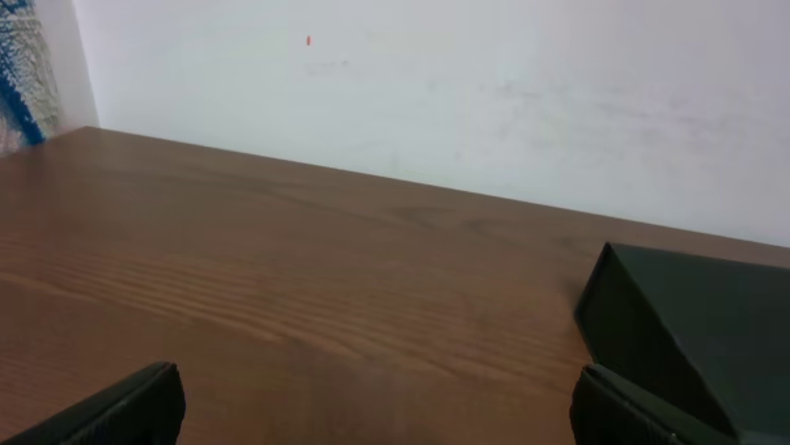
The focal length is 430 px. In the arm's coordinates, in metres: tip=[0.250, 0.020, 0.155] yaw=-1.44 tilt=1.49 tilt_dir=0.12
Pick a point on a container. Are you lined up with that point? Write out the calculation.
Container: pixel (692, 326)
Spot straight below the gripper: below the image
Gap right in the image ≈ 0.223 m
Gap up in the image ≈ 0.143 m
Image right, in the arm's axes = (cos(yaw), sin(yaw)) = (cos(-1.44), sin(-1.44)) = (0.130, -0.991)
Image up, in the arm's axes = (-sin(yaw), cos(yaw)) = (0.991, 0.130)
Move = gap right × image right + gap up × image up = 0.223 × (0.130, -0.991) + 0.143 × (0.991, 0.130) = (0.171, -0.202) m
Target = tip + move = (0.250, 0.020) + (0.171, -0.202) = (0.421, -0.182) m
Distance to move = √(0.171² + (-0.202)²) = 0.265 m
Lined up (within 0.02 m)? 0.265 ≥ 0.02, so no
